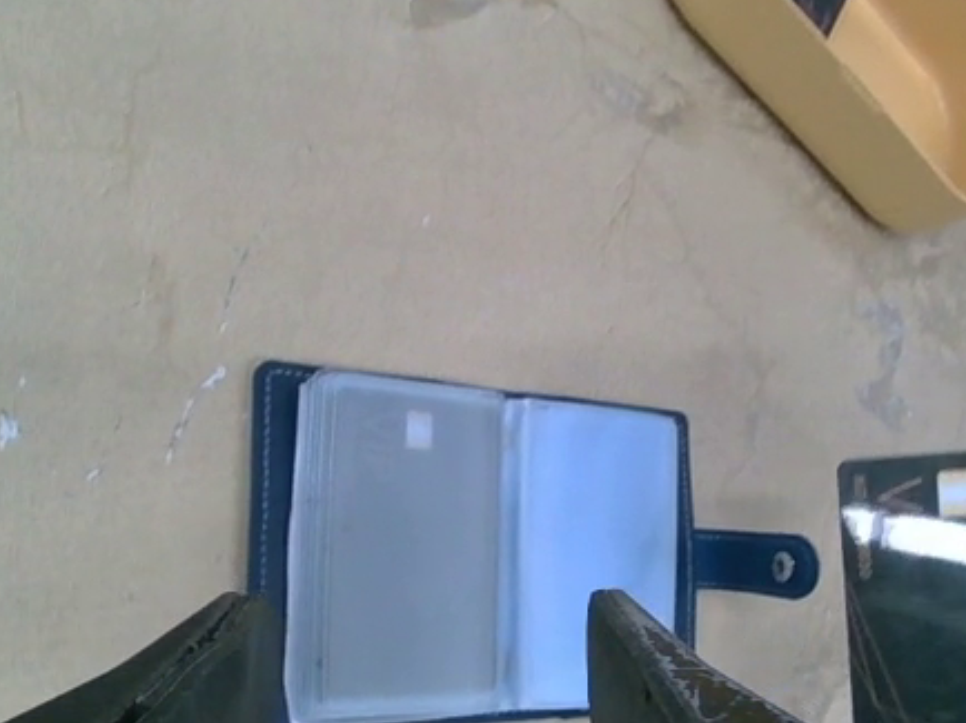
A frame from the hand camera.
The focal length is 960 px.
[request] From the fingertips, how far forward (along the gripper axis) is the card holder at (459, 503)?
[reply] Roughly 10 cm.
